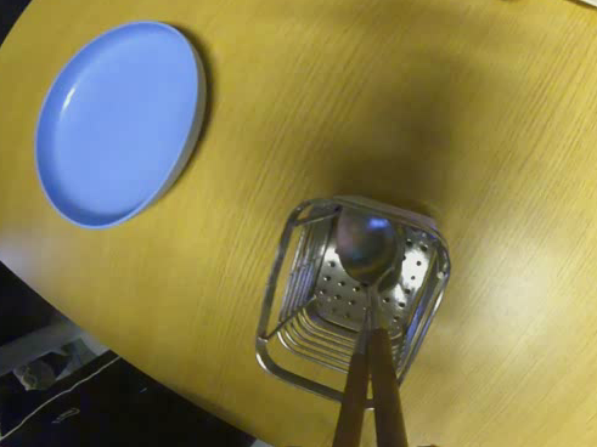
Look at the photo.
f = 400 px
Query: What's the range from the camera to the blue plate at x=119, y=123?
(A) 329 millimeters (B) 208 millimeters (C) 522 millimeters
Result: (A) 329 millimeters
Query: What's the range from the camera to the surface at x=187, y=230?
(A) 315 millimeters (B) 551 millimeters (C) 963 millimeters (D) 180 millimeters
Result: (A) 315 millimeters
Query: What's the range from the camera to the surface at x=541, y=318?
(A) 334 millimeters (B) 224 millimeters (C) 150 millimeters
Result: (B) 224 millimeters
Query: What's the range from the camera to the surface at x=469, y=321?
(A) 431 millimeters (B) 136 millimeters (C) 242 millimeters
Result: (C) 242 millimeters
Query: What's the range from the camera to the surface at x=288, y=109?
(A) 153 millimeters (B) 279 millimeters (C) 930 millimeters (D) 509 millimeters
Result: (B) 279 millimeters
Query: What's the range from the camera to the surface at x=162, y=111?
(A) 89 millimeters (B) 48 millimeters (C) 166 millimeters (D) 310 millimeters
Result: (D) 310 millimeters
